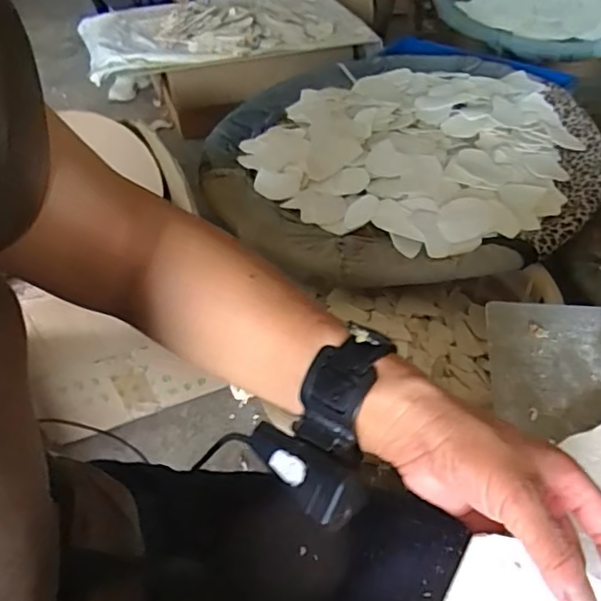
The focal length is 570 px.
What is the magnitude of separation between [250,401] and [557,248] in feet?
2.16

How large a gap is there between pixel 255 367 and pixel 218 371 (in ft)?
0.09

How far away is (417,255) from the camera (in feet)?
3.25

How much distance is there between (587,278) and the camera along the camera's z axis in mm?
929

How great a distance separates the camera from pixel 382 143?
1.25 m

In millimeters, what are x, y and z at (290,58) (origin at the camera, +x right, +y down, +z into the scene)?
(-15, -811, 1930)

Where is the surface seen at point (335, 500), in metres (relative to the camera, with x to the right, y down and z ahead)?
(0.020, 0.102, 0.289)

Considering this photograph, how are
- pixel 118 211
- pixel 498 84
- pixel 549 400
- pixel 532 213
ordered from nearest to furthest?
pixel 118 211, pixel 549 400, pixel 532 213, pixel 498 84

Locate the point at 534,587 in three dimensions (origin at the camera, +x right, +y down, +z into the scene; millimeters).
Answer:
(116, 141, 263)

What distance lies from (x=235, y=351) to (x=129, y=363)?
0.79 metres

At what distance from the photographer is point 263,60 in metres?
1.89

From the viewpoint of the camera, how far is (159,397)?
1.14 m

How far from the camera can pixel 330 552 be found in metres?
0.41

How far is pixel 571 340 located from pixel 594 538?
0.24 meters

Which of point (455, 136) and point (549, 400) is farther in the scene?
point (455, 136)

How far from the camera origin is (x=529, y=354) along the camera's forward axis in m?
0.47

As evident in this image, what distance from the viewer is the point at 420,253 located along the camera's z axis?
0.99 metres

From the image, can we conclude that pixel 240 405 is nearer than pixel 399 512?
No

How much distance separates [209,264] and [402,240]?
0.73 meters

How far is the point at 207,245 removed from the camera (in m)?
0.34

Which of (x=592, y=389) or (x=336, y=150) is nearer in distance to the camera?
(x=592, y=389)

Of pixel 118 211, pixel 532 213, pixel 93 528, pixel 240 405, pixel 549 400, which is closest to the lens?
pixel 118 211

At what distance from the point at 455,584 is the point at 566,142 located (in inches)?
46.29
